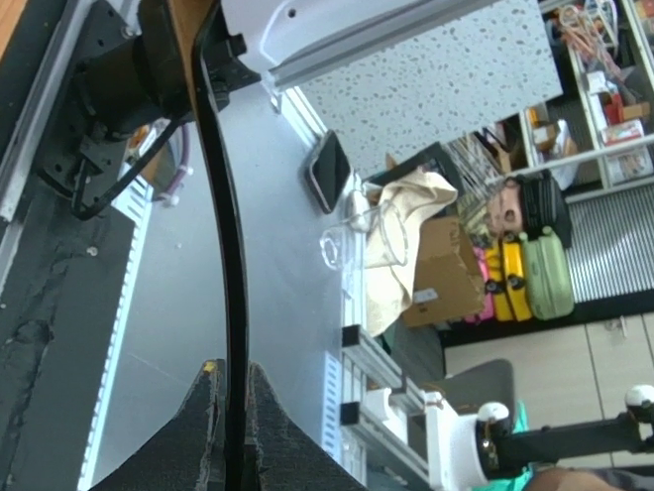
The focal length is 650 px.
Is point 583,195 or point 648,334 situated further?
point 583,195

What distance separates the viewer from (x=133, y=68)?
47.0 centimetres

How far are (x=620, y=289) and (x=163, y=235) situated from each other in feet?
12.925

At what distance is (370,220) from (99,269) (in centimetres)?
63.6

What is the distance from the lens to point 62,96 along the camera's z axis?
1.554 ft

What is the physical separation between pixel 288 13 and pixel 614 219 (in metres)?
4.212

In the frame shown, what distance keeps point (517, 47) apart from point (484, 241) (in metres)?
1.893

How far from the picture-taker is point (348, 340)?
87.0 cm

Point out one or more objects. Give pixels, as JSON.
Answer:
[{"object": "spoon", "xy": [226, 229]}]

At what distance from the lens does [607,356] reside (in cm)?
387.2

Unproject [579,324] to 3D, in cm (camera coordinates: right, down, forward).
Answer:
(147.3, 47.9, 401.7)

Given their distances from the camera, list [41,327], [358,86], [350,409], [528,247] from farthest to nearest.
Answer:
[528,247], [358,86], [350,409], [41,327]

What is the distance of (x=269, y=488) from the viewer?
76 millimetres

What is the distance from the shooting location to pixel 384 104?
8.237ft

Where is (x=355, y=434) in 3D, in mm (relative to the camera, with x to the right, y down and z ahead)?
(35, 244, 826)

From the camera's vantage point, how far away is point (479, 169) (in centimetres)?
433.1

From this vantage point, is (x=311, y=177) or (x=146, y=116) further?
(x=311, y=177)

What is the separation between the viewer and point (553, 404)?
386.9 cm
